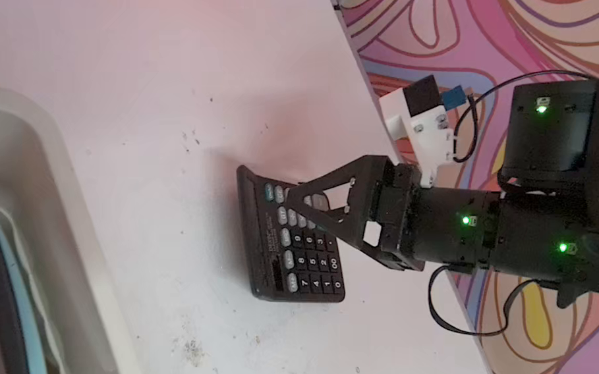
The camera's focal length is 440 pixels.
What's the length of the vector from the cream-white storage box at pixel [90, 243] to the surface at [318, 76]? I need it in centimetres. Answer in JSON.
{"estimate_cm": 46}
Which sits in front relative to the camera, the surface at [285, 123] or the cream-white storage box at pixel [90, 243]? Answer in JSON.
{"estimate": "cream-white storage box at pixel [90, 243]"}
distance camera the surface at [277, 87]
I need it in centimetres. Answer in JSON.
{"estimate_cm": 55}
